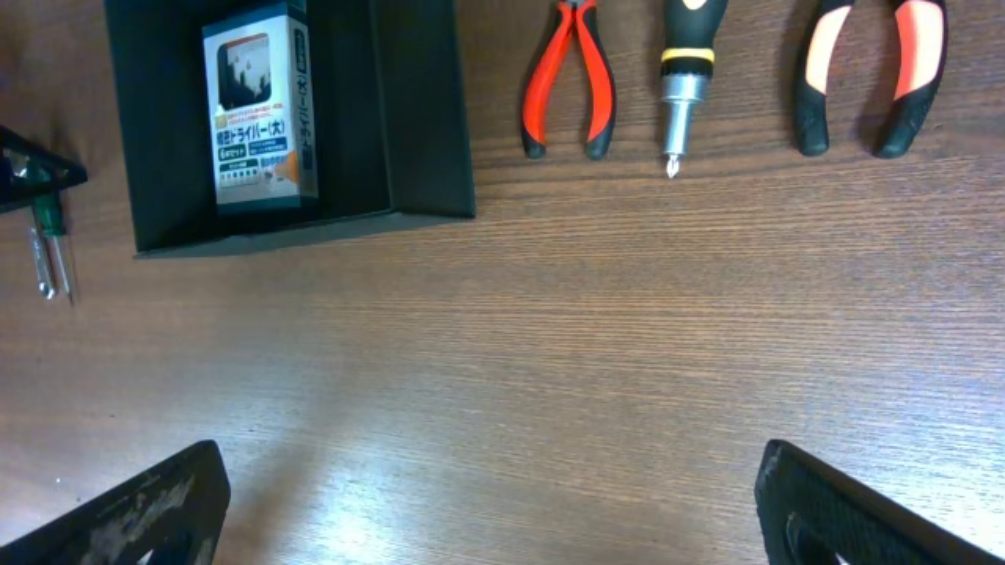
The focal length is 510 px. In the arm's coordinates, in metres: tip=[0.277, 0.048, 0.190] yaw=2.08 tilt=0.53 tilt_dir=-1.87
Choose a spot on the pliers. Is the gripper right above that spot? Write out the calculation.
Pliers: at (539, 93)
Where the gripper would land: (634, 326)
Error right in the picture: about -0.052 m
Error up in the picture: about 0.128 m
Picture right, in the arm's axes = (cos(yaw), sin(yaw)) = (cos(2.08), sin(2.08)) = (-0.487, 0.873)
Picture up, in the arm's axes = (-sin(yaw), cos(yaw)) = (-0.873, -0.487)
Move = error right * picture right + error up * picture up = -0.052 * (-0.487, 0.873) + 0.128 * (-0.873, -0.487) = (-0.086, -0.108) m
Goal = tip + move = (0.277, 0.048) + (-0.086, -0.108) = (0.191, -0.060) m
Length of the move = sqrt((-0.086)^2 + (-0.108)^2) = 0.138 m
Lined up (within 0.02 m)? 0.138 >= 0.02, so no
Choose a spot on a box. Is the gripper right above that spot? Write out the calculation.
Box: at (256, 54)
Where the gripper would land: (634, 326)
Error right in the picture: about -0.244 m
Error up in the picture: about 0.172 m
Picture right, in the arm's axes = (cos(yaw), sin(yaw)) = (cos(2.08), sin(2.08)) = (-0.487, 0.873)
Picture up, in the arm's axes = (-sin(yaw), cos(yaw)) = (-0.873, -0.487)
Move = error right * picture right + error up * picture up = -0.244 * (-0.487, 0.873) + 0.172 * (-0.873, -0.487) = (-0.031, -0.297) m
Goal = tip + move = (0.277, 0.048) + (-0.031, -0.297) = (0.246, -0.249) m
Length of the move = sqrt((-0.031)^2 + (-0.297)^2) = 0.299 m
Lined up (within 0.02 m)? 0.299 >= 0.02, so no
